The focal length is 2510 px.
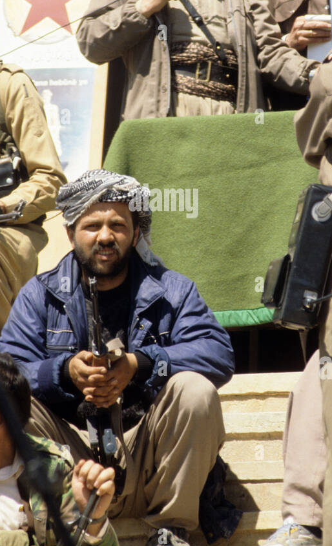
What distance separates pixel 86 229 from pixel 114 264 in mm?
239

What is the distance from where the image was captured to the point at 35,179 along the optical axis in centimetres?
1076

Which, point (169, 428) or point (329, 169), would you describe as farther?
point (169, 428)

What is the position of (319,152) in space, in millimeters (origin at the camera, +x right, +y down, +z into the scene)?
(420, -331, 6867)

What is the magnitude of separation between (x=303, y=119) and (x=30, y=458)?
384 cm

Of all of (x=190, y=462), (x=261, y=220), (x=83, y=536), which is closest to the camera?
(x=83, y=536)

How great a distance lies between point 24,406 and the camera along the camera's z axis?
759 cm

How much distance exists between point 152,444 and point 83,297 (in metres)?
0.82

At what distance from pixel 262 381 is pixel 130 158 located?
1.53 meters

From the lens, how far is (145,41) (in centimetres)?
1152

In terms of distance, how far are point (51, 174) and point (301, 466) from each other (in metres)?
3.66

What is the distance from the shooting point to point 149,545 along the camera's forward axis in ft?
26.5

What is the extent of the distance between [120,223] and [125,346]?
64 centimetres

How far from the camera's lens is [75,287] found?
903 centimetres

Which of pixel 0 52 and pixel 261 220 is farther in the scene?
pixel 0 52

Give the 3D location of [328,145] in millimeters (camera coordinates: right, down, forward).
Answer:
(444, -349, 6851)

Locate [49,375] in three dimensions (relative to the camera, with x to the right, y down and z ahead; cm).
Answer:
(-39, 34, 833)

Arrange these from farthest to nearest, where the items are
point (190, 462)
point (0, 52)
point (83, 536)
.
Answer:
point (0, 52)
point (190, 462)
point (83, 536)

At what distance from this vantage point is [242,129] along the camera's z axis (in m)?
10.7

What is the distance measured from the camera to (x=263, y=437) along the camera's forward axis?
923cm

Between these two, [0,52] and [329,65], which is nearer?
[329,65]

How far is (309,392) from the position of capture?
7558 mm

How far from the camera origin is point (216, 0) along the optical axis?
1179 centimetres
